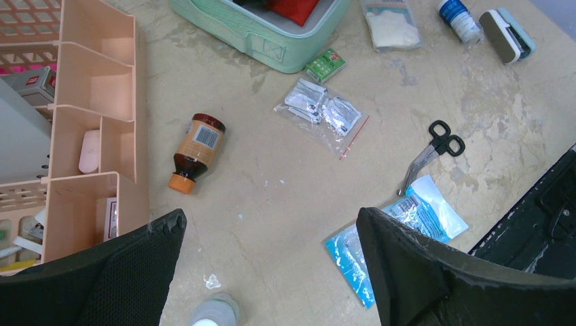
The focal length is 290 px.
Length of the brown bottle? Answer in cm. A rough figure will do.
10 centimeters
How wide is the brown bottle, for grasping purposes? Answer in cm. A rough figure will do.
4 centimeters
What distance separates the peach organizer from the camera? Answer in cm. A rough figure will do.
35 centimeters
